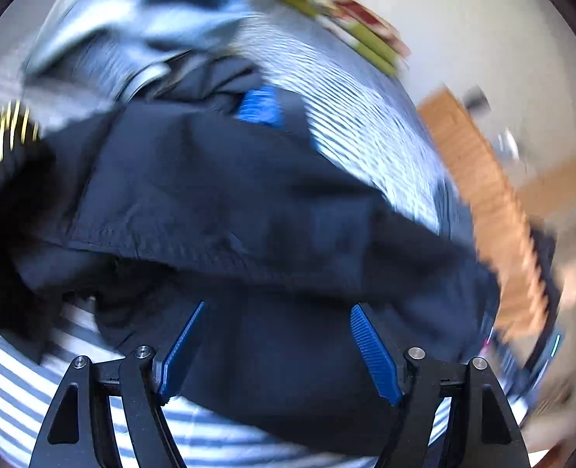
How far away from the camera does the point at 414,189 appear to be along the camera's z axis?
0.462 meters

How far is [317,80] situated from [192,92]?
31.5cm

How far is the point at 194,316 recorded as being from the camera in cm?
8.5

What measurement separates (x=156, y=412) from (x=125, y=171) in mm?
138

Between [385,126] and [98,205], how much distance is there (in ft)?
1.982

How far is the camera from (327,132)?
1.111 ft

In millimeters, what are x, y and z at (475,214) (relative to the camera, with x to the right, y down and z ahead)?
(786, -85, 771)

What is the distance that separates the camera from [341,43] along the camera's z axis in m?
0.875

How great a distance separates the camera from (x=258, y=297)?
174mm

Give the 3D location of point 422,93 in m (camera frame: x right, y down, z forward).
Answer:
(1.103, -1.142, 1.473)

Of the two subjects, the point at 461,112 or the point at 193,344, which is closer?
the point at 193,344

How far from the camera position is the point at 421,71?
1.315m

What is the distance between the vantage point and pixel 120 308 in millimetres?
120

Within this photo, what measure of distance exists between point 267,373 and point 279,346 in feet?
0.076

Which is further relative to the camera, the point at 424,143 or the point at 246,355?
the point at 424,143

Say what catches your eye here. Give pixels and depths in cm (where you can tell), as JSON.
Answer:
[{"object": "dark navy pants", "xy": [241, 207]}, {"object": "blue-and-white striped bedspread", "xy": [369, 137], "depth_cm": 42.1}, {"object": "slatted wooden bed rail", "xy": [485, 203]}]

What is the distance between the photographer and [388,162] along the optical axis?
42.7 cm

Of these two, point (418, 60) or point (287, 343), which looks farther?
point (418, 60)
